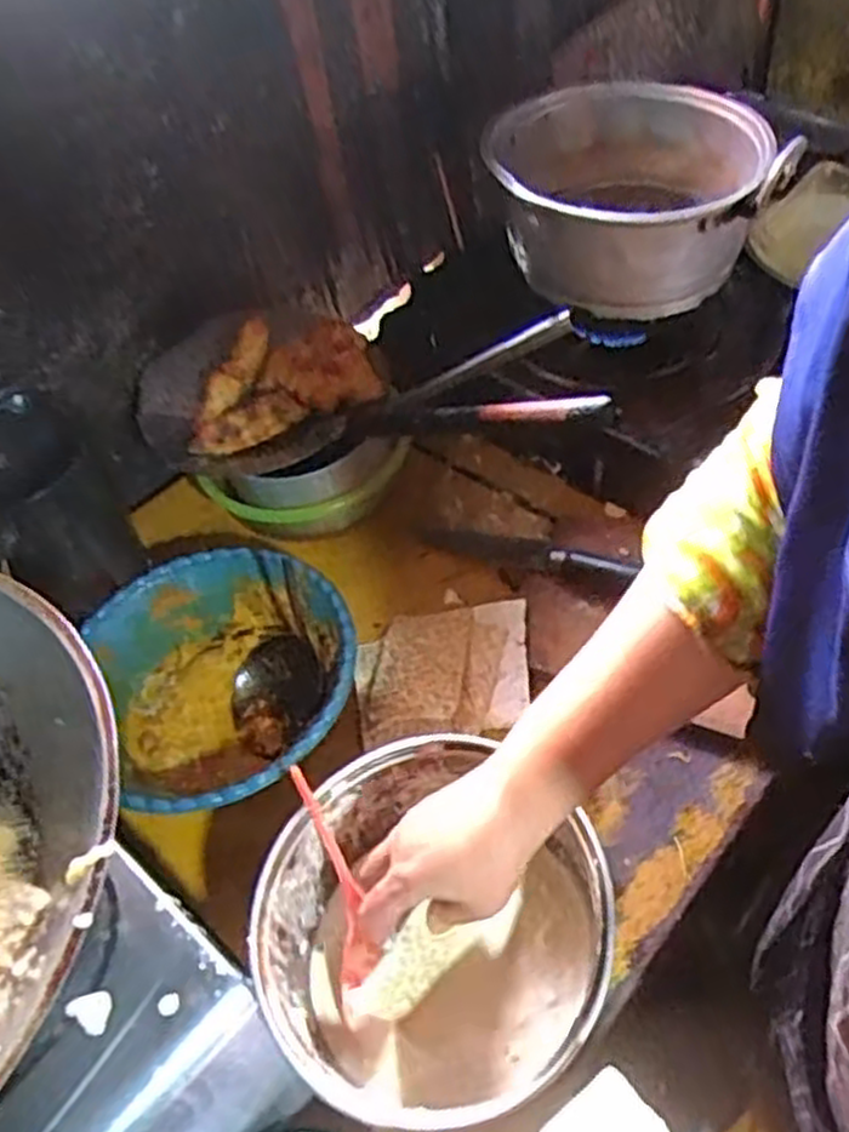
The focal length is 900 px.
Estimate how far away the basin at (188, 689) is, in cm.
68.5
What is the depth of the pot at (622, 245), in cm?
80.4
